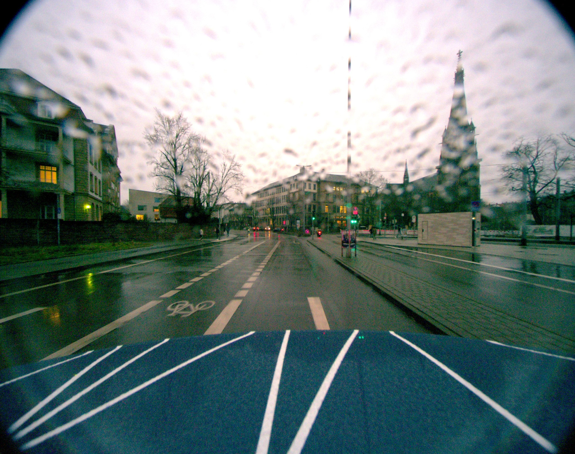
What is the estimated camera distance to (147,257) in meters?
12.6

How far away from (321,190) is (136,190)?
223 ft

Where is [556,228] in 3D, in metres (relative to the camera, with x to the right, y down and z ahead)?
(37.14, -0.13, 27.99)

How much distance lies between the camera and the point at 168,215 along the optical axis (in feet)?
194

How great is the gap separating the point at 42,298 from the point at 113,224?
20281 millimetres

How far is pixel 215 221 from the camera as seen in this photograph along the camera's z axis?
1632 inches

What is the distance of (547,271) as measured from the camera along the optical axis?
7809 millimetres

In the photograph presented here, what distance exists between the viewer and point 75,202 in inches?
1096

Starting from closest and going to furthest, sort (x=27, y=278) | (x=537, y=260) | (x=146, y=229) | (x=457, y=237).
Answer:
1. (x=27, y=278)
2. (x=537, y=260)
3. (x=457, y=237)
4. (x=146, y=229)

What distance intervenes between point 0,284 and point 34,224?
17.4 m

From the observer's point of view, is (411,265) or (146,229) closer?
(411,265)

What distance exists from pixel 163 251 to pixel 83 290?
9.02m

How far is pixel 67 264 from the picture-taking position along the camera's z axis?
9594 mm

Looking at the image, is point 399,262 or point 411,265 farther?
point 399,262

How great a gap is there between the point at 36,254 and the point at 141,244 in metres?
7.51

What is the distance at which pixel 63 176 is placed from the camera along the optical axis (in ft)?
82.9

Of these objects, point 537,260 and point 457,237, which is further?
point 457,237

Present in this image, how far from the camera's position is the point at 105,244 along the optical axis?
1706 cm

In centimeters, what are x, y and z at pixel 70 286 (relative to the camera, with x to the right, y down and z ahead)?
(-689, 182, 639)

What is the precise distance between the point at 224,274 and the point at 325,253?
6145mm

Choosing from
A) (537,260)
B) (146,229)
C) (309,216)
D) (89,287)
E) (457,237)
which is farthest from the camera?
(309,216)

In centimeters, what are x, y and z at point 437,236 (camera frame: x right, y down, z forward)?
(1276, 63, 1731)

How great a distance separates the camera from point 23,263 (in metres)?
9.18
